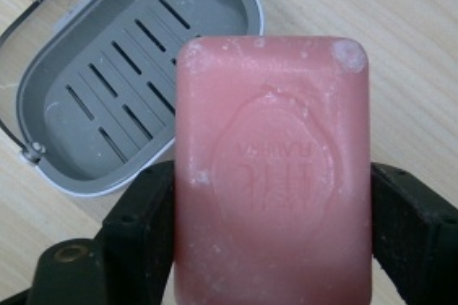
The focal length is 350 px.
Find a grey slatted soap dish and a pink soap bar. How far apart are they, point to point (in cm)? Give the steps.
Grey slatted soap dish: pixel (78, 75), depth ≈ 18.0 cm
Pink soap bar: pixel (275, 213), depth ≈ 8.6 cm
Offset in the image plane ≈ 10.8 cm
Depth offset = 18.0 - 8.6 = 9.4 cm
Straight-line distance = √(offset in the image plane² + depth offset²) = √(10.8² + 9.4²) = 14.3 cm
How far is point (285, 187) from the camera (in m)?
0.086
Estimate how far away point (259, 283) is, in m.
0.086
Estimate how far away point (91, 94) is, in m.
0.177
